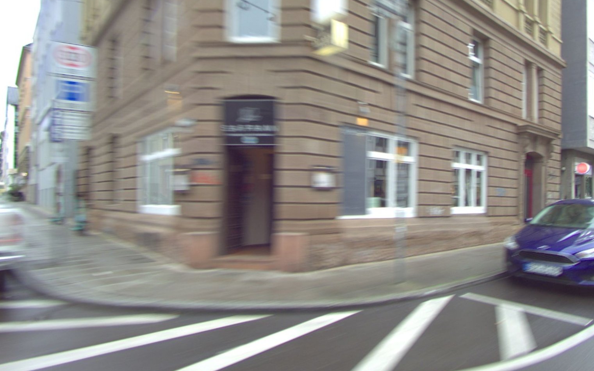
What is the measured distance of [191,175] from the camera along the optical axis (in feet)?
24.1

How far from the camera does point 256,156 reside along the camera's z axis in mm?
8879

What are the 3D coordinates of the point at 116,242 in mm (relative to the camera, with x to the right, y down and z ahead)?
(-4648, 1424, 10308)

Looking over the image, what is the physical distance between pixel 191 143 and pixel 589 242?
272 inches

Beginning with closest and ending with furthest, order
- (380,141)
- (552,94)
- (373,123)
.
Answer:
(373,123) → (380,141) → (552,94)

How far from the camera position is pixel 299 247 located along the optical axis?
6700mm

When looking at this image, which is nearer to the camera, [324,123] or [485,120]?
[324,123]

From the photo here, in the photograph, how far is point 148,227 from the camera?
8.99m

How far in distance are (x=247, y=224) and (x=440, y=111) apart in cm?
552

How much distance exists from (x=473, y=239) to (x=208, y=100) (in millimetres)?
7711

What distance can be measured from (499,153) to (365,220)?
6261mm

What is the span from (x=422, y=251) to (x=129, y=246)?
701cm

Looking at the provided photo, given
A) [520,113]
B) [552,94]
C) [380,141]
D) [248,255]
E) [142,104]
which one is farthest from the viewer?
[552,94]

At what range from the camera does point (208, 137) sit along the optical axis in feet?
24.0

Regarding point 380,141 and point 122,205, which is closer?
point 380,141

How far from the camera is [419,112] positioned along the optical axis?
9098mm

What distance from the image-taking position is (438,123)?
9.57 meters

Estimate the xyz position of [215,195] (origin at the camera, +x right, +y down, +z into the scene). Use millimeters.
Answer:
(-1489, 184, 7243)

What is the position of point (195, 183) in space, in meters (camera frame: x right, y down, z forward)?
(-1.87, -0.04, 7.29)

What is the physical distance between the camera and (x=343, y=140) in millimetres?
7668

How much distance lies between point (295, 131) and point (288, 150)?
36cm

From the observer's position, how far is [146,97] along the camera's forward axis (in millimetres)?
9566

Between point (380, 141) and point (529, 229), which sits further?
point (380, 141)
